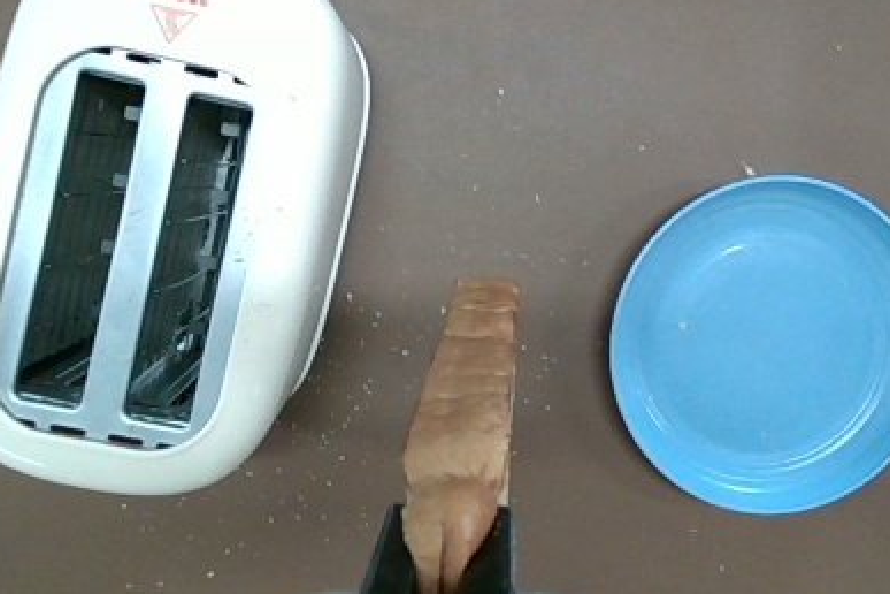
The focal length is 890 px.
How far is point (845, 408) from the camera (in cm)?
53.8
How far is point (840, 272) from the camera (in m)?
0.533
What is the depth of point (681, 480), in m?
0.514
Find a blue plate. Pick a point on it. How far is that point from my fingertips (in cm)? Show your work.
Where the fingertips would meet: at (446, 556), depth ≈ 16.4 cm
Blue plate: at (778, 311), depth ≈ 53.2 cm
Forward = object depth - fingertip depth = 53.2 - 16.4 = 36.8 cm
Right of the fingertips ≈ 17.5 cm
Down from the fingertips ≈ -0.7 cm
Distance = √(forward² + right² + down²) = √(36.8² + 17.5² + (-0.7)²) = 40.8 cm
